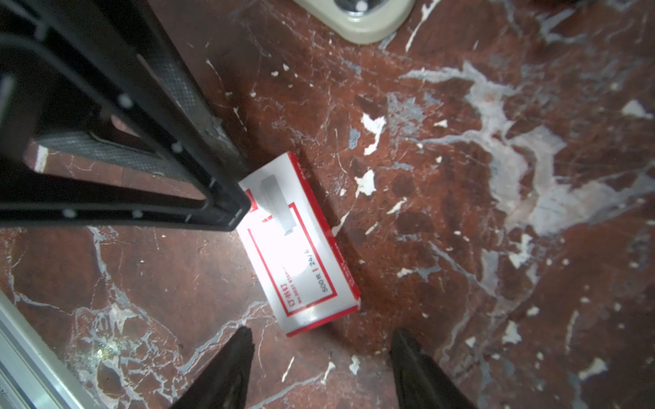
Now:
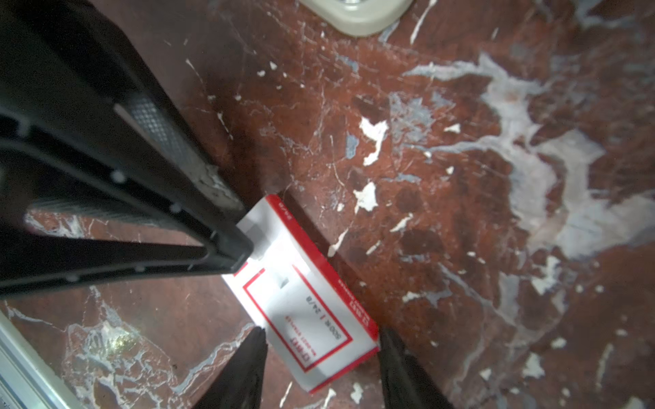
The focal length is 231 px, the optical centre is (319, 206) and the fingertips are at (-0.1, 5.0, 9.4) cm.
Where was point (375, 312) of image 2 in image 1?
[372, 288]
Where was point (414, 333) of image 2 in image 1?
[407, 306]
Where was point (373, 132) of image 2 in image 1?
[373, 126]
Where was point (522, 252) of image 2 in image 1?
[500, 231]
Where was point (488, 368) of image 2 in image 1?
[472, 337]
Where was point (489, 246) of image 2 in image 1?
[472, 226]
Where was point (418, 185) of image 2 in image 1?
[411, 173]
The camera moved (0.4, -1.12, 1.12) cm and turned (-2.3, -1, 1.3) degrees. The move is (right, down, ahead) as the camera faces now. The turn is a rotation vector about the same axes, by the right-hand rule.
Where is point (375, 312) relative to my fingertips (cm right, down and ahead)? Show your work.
Match in image 1: (372, 288)
Lens distortion: small
Without the rotation = (372, 288) rotated by (2.3, 1, -1.3) degrees = (377, 277)
Disparity in y = 277 − 312 = -35 px
Pixels from centre = 277 − 206 = 71 px
Depth = (focal length × move down − pixels from centre × move ahead) / disparity = (231 × (-1.12) − 71 × 1.12) / (-35) = (-258.72 − 79.52) / (-35) = -338.24 / (-35) = 9.7 cm
Right of the camera ≈ 2.3 cm
Down from the camera ≈ 4.2 cm
From the fingertips = (right, down, depth) − fingertips = (2.3, 4.2, 9.7) − (-0.1, 5.0, 9.4) = (2.4, -0.8, 0.3) cm
Between the fingers? maybe
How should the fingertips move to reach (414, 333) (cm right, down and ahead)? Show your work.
Match in image 1: (407, 306)
Lens distortion: small
Without the rotation = (407, 306) rotated by (2.3, 1, -1.3) degrees = (412, 294)
Disparity in y = 294 − 333 = -39 px
Pixels from centre = 294 − 206 = 88 px
Depth = (focal length × move down − pixels from centre × move ahead) / disparity = (231 × (-1.12) − 88 × 1.12) / (-39) = (-258.72 − 98.56) / (-39) = -357.28 / (-39) = 9.2 cm
Right of the camera ≈ 3.8 cm
Down from the camera ≈ 4.7 cm
From the fingertips = (right, down, depth) − fingertips = (3.8, 4.7, 9.2) − (-0.1, 5.0, 9.4) = (3.9, -0.3, -0.2) cm
Between the fingers? maybe
